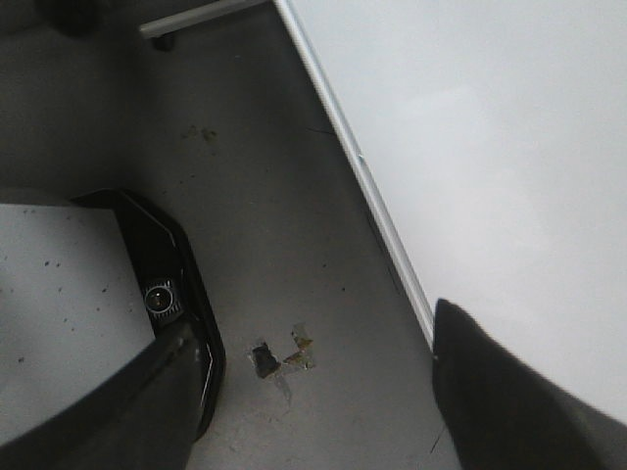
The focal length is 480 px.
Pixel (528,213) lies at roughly 33.1 cm from the camera.
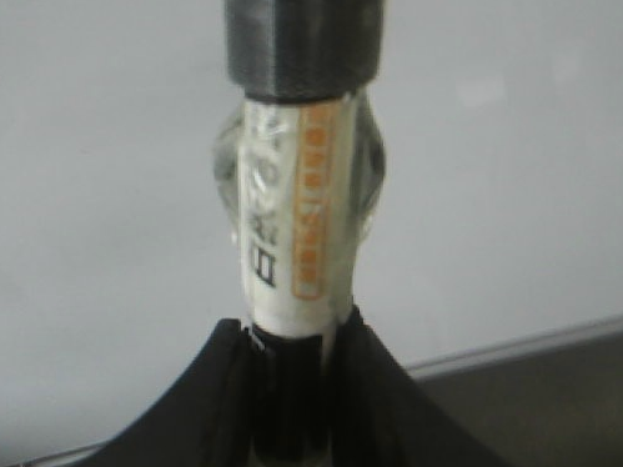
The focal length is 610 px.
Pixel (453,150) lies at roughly 25.9 cm from the camera.
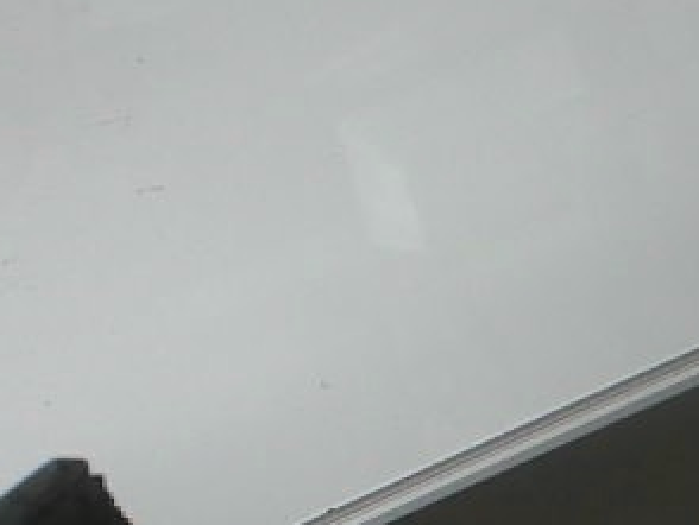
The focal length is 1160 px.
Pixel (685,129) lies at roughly 37.2 cm from the camera.
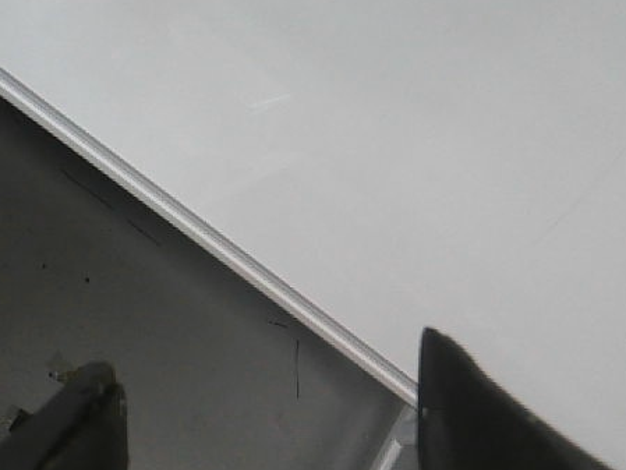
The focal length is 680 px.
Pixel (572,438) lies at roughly 44.9 cm from the camera.
